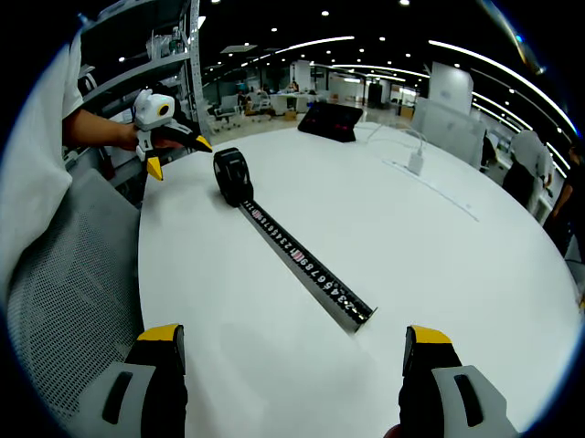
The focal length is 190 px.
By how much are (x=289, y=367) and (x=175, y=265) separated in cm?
17.7

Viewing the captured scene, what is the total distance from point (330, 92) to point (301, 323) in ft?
20.617

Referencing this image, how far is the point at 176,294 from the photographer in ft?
0.587

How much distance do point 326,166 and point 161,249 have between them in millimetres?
341

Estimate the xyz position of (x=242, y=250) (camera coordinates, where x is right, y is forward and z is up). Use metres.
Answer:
(-0.064, 0.227, -0.023)

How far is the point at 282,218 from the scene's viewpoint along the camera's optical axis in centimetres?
26.6

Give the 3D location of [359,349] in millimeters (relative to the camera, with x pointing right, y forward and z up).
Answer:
(57, 141, -104)

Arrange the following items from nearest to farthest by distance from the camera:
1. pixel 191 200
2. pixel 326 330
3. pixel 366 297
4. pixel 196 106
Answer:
pixel 326 330
pixel 366 297
pixel 191 200
pixel 196 106

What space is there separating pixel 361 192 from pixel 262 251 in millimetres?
196

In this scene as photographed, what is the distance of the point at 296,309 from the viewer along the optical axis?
17.3 cm

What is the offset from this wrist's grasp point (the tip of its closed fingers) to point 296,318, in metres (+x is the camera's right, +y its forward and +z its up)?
(-0.003, 0.041, -0.019)

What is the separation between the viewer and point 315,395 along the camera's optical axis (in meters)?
0.113

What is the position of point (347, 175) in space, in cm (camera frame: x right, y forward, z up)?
(10.1, 35.5, 10.8)

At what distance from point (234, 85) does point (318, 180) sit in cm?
580.6

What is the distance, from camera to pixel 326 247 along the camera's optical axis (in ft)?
0.743

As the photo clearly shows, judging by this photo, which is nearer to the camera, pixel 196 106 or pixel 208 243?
pixel 208 243

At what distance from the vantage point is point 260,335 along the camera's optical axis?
0.154 meters

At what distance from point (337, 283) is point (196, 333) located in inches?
5.84

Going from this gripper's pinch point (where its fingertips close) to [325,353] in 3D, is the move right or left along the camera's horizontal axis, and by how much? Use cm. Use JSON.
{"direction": "right", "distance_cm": 2.2}

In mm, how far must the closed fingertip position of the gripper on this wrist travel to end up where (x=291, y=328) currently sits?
43

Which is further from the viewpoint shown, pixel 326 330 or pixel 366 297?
pixel 366 297

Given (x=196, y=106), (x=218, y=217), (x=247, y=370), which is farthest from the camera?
(x=196, y=106)

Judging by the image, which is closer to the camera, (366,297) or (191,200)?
(366,297)

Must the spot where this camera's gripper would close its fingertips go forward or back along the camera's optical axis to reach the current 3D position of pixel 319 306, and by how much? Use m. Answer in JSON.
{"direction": "forward", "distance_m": 0.049}

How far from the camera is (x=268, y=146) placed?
20.71 inches

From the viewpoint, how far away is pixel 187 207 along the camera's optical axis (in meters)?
0.295

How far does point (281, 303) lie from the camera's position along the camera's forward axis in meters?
0.178
